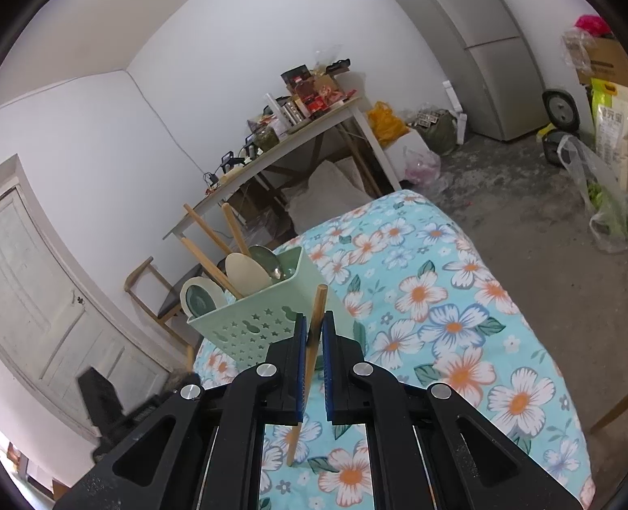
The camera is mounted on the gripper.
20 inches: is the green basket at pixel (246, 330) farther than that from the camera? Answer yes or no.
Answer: no
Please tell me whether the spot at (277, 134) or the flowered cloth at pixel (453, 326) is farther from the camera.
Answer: the spot at (277, 134)
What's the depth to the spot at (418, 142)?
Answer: about 57.7 inches
